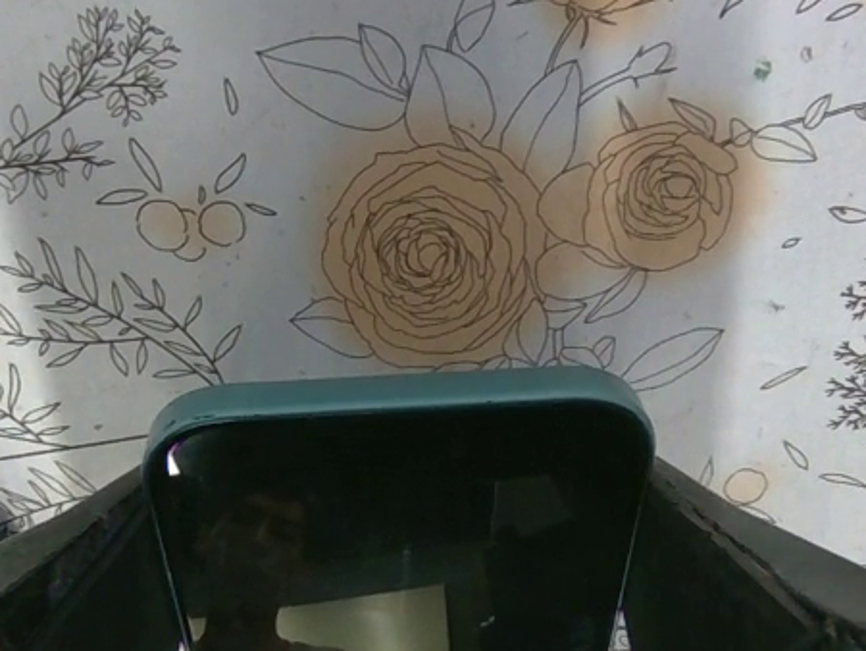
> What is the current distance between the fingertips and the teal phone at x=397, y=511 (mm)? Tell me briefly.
The distance from the fingertips to the teal phone at x=397, y=511 is 35 mm.
